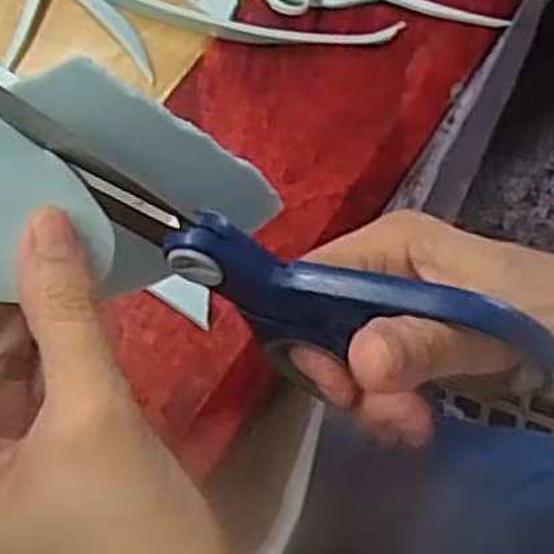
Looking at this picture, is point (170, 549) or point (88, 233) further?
point (88, 233)

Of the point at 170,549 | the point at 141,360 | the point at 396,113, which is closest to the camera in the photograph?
the point at 170,549

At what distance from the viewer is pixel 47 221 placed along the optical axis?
227 millimetres

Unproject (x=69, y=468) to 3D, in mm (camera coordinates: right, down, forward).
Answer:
(-46, 42, 198)

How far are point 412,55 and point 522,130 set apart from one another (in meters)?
0.950

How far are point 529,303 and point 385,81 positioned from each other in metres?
0.168

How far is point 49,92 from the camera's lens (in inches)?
9.07

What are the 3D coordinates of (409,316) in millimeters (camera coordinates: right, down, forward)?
(34, 10, 233)

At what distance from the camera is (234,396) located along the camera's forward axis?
348 mm

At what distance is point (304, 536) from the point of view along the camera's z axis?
1.498ft

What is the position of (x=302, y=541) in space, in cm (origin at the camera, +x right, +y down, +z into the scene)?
(1.3, 13.4, 45.9)

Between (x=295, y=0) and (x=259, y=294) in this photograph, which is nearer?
(x=259, y=294)

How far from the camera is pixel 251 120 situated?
39.1 cm

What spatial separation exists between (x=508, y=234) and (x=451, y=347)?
105.0cm

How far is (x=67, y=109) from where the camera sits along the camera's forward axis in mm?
234

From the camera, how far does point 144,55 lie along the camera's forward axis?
399 millimetres

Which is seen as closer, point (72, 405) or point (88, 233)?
point (72, 405)

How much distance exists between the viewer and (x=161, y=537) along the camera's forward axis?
0.198 metres

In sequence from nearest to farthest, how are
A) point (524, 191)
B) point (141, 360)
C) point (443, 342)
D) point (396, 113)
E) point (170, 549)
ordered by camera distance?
point (170, 549) < point (443, 342) < point (141, 360) < point (396, 113) < point (524, 191)

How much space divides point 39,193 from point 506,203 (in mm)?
1093

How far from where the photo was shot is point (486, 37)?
411mm

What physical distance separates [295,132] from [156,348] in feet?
0.370
